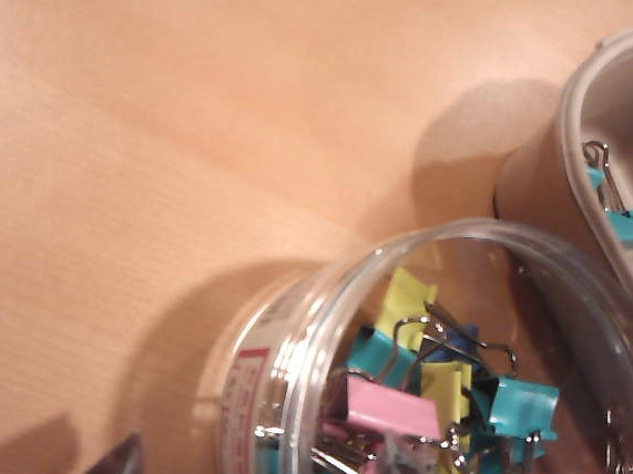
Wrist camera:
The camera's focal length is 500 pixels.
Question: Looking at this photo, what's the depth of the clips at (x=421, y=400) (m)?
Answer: about 0.126 m

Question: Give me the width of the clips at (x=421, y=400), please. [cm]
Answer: about 1.2 cm

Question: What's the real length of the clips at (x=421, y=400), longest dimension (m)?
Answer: about 0.027 m

